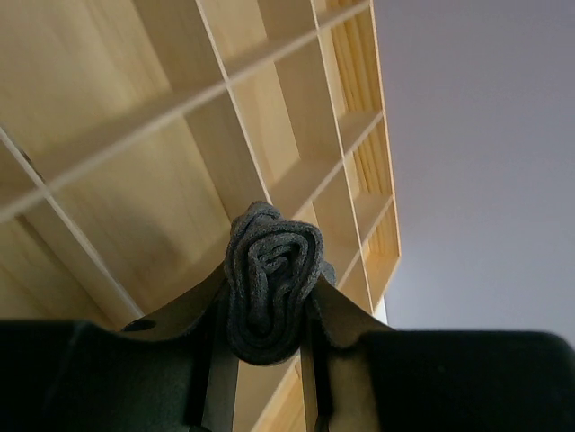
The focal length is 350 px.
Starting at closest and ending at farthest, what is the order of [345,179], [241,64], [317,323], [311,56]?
[317,323], [241,64], [311,56], [345,179]

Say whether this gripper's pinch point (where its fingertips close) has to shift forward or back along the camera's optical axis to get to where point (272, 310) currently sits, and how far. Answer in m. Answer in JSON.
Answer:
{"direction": "back", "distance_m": 0.046}

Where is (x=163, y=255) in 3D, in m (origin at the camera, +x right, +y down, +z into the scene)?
(-0.077, 0.023, 0.220)

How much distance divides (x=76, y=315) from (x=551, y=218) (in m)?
0.45

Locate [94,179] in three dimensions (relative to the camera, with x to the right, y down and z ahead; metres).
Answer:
(-0.098, -0.020, 0.179)

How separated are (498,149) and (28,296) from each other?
16.59 inches

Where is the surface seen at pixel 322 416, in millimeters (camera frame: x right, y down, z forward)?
(7, 38, 68)

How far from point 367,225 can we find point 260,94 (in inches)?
8.00

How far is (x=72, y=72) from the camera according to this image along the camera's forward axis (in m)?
0.16

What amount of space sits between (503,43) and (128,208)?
1.140 ft

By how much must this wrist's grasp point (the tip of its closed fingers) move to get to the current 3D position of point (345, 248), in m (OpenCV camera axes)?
(0.069, 0.015, 0.226)

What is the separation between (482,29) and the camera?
320 millimetres

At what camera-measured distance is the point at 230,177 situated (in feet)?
0.78

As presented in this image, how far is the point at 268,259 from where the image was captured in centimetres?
10.5

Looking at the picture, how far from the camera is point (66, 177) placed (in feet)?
0.42

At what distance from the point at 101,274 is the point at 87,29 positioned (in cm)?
11.6

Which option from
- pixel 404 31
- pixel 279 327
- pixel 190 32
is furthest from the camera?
pixel 404 31

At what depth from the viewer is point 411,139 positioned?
42.0cm

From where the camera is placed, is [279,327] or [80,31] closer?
[279,327]

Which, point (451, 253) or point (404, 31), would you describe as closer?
point (404, 31)

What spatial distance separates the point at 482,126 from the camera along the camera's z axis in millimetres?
369

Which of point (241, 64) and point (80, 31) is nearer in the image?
point (80, 31)

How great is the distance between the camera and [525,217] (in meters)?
0.40

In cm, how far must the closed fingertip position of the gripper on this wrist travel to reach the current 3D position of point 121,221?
9.8

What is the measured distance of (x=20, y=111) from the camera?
150 millimetres

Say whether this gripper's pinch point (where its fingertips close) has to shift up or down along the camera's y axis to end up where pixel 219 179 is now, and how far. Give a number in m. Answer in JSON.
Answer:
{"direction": "up", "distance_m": 0.044}

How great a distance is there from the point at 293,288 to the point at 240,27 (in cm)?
22.0
